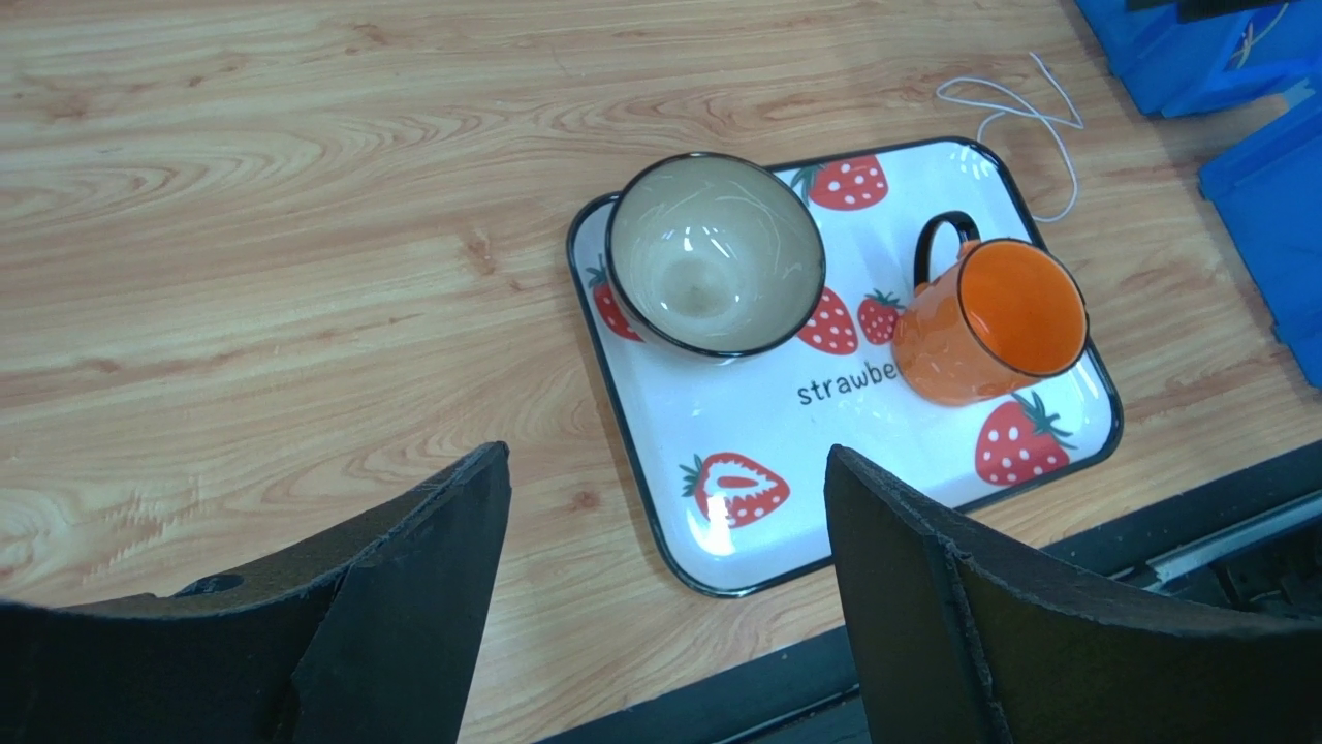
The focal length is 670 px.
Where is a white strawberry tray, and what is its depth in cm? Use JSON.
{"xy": [731, 427], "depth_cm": 42.5}
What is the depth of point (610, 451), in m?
0.407
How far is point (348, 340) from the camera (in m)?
0.394
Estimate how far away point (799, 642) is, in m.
0.398
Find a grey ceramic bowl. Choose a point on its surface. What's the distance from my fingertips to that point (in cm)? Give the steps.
Where the fingertips would meet: pixel (667, 464), depth ≈ 14.9 cm
Grey ceramic bowl: pixel (714, 239), depth ≈ 43.6 cm
Forward = object depth - fingertip depth = 43.6 - 14.9 = 28.7 cm
Right of the fingertips ≈ 2.9 cm
Down from the fingertips ≈ -10.9 cm
Straight-line distance = sqrt(forward^2 + right^2 + down^2) = sqrt(28.7^2 + 2.9^2 + (-10.9)^2) = 30.8 cm
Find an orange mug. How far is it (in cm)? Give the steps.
Location: (962, 370)
Edge pixels: (973, 402), (1015, 240)
Size in the image = sqrt((1015 - 973)^2 + (402 - 240)^2) = 167 px
Real size ≈ 10.3 cm
Depth = focal length * real size / size in the image = 670 * 10.3 / 167 = 41.3 cm
